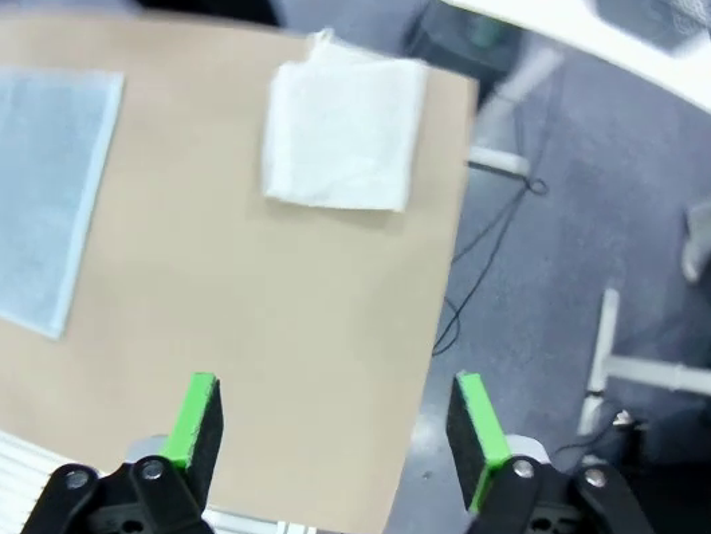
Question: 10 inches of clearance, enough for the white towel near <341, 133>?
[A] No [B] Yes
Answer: [B]

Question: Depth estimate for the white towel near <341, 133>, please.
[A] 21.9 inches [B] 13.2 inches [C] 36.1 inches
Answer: [A]

